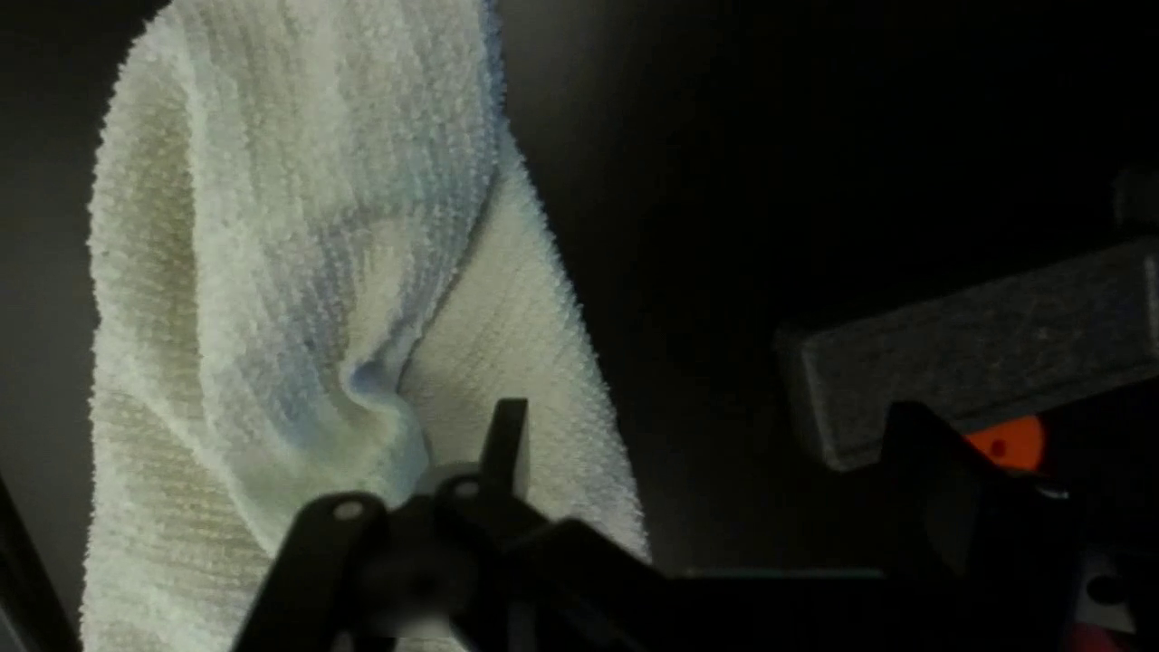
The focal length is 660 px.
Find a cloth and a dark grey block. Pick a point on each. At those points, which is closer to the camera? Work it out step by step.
Cloth: at (316, 273), depth ≈ 17.8 cm
Dark grey block: at (977, 349), depth ≈ 21.7 cm
Depths: 17.8 < 21.7
Closer: cloth
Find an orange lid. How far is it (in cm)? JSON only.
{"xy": [1009, 441], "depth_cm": 24.4}
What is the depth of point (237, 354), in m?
0.18
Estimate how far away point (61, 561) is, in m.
0.23
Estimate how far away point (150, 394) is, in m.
0.19
